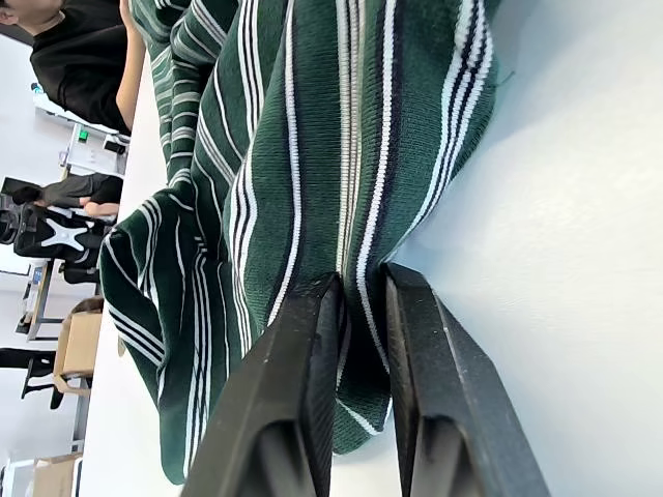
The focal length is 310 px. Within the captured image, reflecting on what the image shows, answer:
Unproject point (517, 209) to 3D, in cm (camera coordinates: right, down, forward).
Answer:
(4.9, -1.6, 8.7)

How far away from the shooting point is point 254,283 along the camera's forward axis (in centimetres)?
10.9

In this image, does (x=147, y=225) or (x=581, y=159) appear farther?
(x=147, y=225)

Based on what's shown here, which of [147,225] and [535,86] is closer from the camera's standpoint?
[535,86]

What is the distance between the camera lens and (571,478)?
0.231ft

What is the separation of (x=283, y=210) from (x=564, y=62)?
3.57 inches

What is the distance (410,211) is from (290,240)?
4.2 centimetres

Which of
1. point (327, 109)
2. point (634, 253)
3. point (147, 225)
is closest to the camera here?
point (634, 253)

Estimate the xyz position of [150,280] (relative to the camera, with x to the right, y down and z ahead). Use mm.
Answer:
(-107, 8, 177)

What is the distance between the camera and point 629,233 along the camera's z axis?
71mm

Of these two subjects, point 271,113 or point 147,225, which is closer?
point 271,113

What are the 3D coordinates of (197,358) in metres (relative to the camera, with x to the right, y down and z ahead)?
(-0.084, 0.054, 0.182)

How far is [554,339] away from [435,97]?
69 mm

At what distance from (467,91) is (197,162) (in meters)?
0.18

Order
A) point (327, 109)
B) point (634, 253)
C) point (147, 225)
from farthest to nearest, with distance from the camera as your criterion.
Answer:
point (147, 225), point (327, 109), point (634, 253)

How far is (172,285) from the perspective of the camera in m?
0.18

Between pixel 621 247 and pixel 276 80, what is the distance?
10.7 cm

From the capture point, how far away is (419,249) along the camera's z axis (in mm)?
107

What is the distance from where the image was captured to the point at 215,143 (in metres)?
0.18

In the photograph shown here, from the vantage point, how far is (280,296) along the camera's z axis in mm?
107

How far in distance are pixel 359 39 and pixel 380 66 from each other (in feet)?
0.04

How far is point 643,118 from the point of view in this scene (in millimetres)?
72

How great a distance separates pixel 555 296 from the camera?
79 mm
